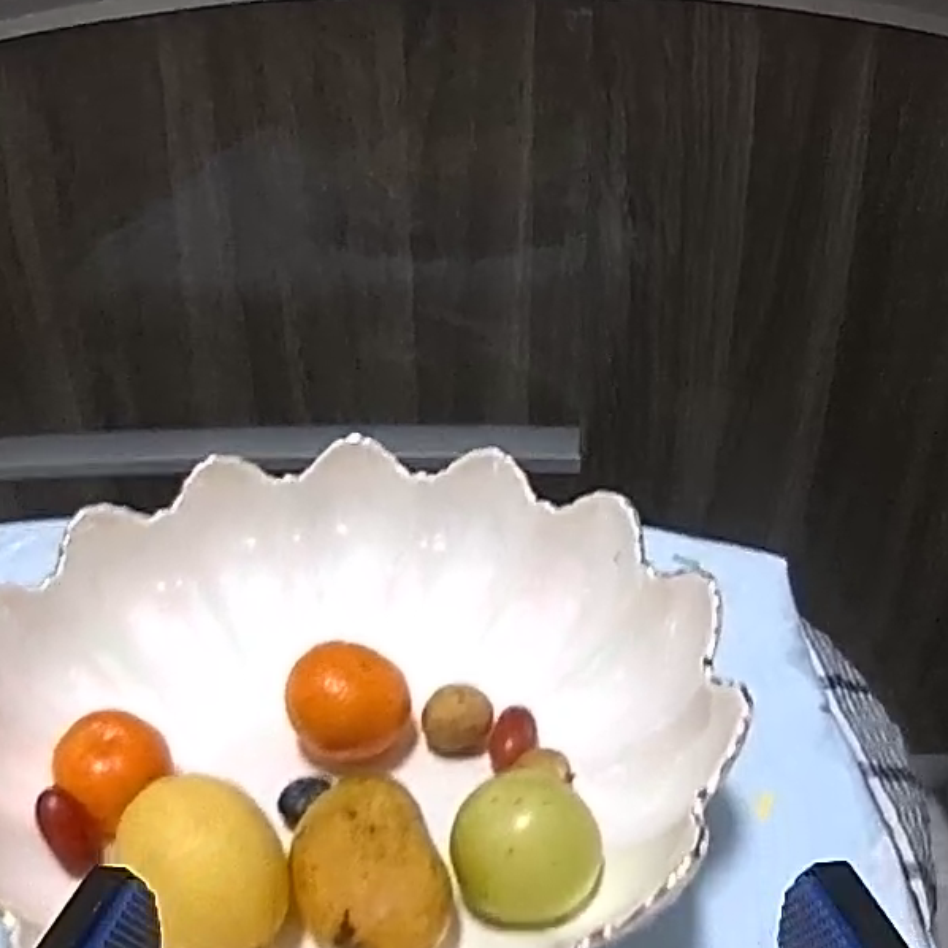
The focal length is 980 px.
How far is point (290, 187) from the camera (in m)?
0.586
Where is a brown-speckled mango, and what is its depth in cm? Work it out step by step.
Location: (371, 877)
Opposite edges: (298, 919), (438, 853)
Span in the image = sqrt((438 - 298)^2 + (919 - 853)^2) = 155 px
Actual span: about 4.8 cm
Distance from the camera = focal length * actual span / span in the image = 980 * 4.8 / 155 = 30.3 cm
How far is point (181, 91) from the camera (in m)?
0.542
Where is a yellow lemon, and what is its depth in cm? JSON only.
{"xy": [205, 869], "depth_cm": 27.6}
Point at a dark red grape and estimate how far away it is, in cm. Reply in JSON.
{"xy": [67, 825], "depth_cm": 30.7}
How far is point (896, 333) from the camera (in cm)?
63.0
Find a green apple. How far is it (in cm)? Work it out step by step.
Location: (527, 853)
Opposite edges: (456, 881), (591, 815)
Span in the image = sqrt((591 - 456)^2 + (881 - 815)^2) = 150 px
Actual span: about 4.7 cm
Distance from the camera = focal length * actual span / span in the image = 980 * 4.7 / 150 = 30.7 cm
